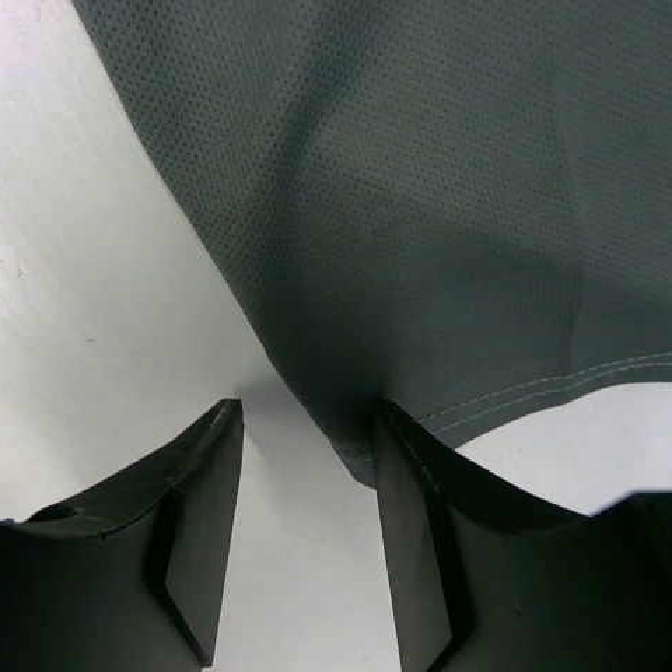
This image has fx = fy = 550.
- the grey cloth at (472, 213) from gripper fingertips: 6.6 centimetres
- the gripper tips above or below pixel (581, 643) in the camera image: above
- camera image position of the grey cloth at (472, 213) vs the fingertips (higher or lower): higher
